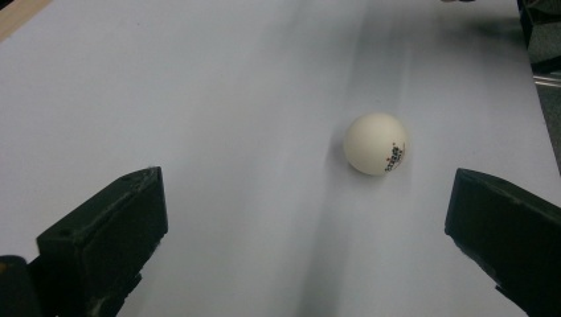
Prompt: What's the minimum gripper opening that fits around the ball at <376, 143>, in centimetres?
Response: Approximately 3.7 centimetres.

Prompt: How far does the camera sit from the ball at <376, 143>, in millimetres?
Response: Approximately 169 millimetres.

